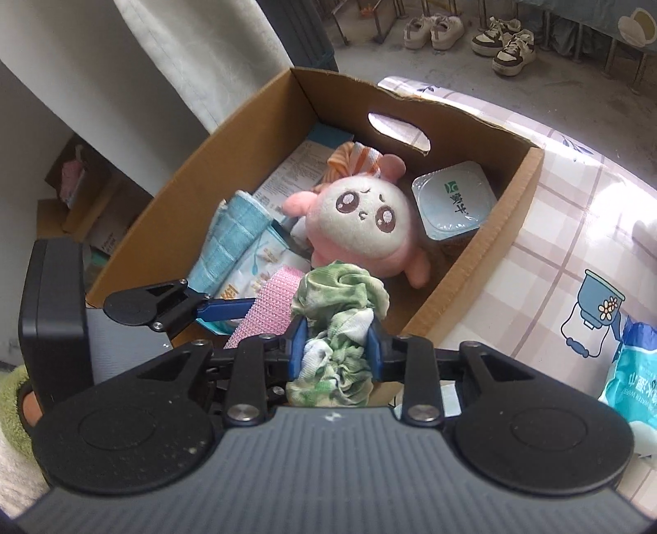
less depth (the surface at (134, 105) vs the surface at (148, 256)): The surface at (148, 256)
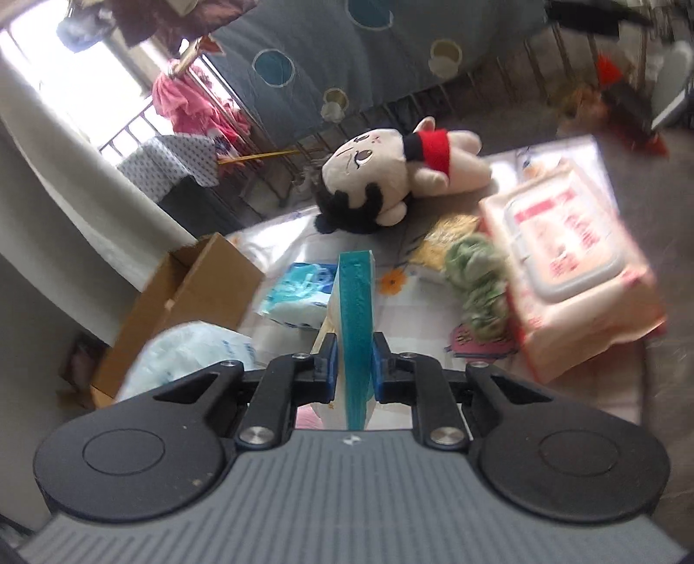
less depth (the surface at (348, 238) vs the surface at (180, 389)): The surface at (180, 389)
